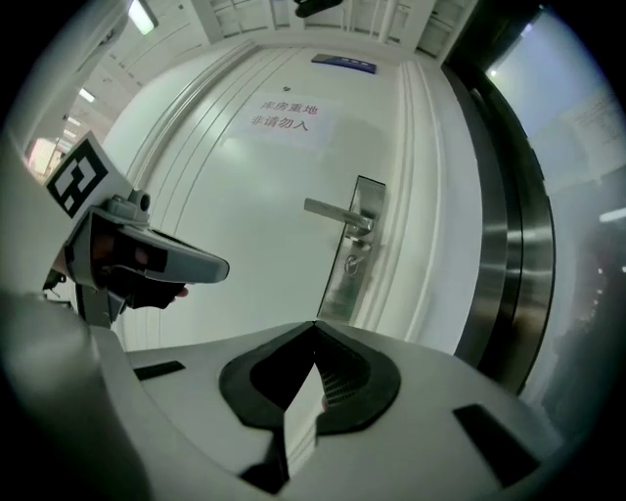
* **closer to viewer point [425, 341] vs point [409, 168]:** Point [425, 341].
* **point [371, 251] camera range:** 29.6 centimetres.
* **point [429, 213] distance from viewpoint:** 26.3 centimetres.
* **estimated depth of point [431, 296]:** 25.5 centimetres.
